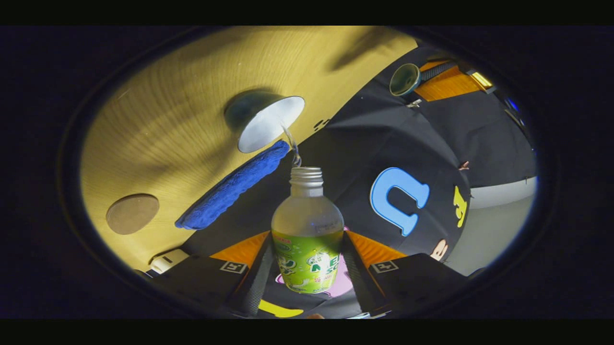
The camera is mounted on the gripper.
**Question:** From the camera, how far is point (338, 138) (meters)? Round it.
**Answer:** approx. 0.52 m

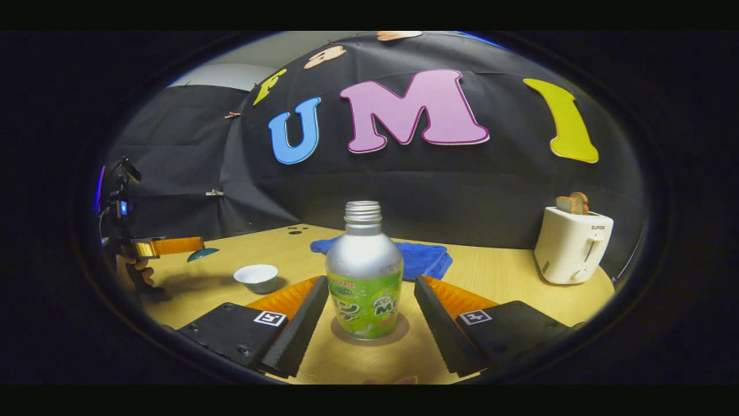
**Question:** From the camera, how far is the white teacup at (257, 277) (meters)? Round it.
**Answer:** approx. 0.26 m

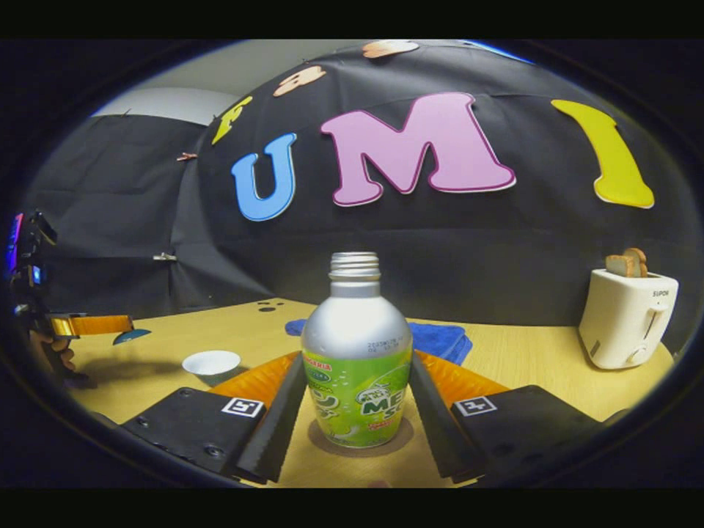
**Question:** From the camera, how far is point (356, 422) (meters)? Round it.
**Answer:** approx. 0.11 m

